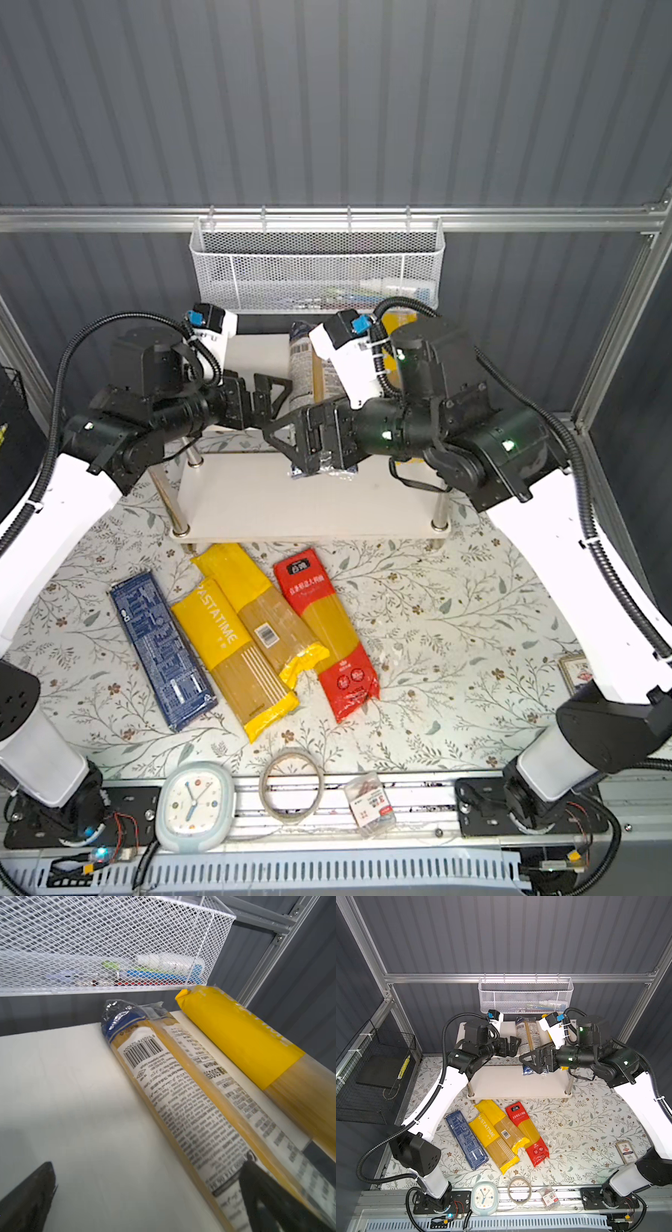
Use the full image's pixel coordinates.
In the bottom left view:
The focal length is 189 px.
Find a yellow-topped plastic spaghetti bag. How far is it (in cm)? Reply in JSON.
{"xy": [242, 1042], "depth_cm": 20.6}
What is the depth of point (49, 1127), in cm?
12.6
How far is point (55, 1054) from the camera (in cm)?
16.5
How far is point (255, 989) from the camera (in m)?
0.653
